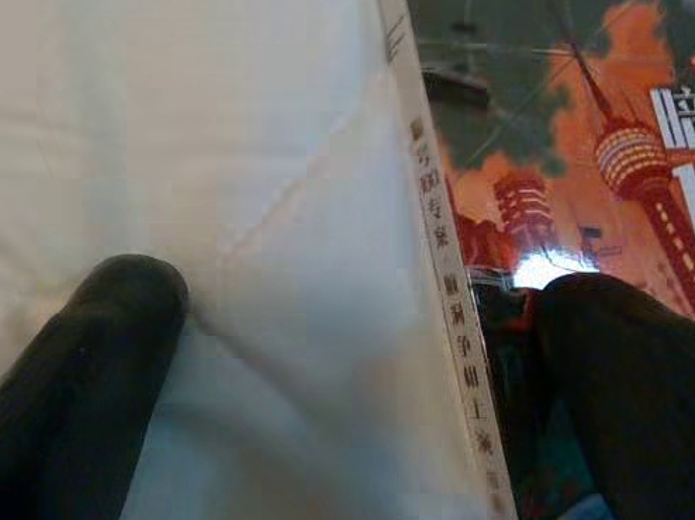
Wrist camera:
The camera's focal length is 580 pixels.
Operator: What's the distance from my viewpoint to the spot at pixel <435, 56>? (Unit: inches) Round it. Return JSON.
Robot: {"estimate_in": 5}
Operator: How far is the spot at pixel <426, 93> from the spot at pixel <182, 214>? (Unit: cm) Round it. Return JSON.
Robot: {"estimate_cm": 5}
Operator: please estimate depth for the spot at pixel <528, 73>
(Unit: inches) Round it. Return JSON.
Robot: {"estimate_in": 5}
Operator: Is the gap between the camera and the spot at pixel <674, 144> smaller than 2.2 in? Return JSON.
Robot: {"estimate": false}
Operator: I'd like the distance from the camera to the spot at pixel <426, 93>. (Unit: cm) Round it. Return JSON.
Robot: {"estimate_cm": 12}
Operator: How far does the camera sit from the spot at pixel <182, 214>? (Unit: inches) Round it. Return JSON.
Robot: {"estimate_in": 4}
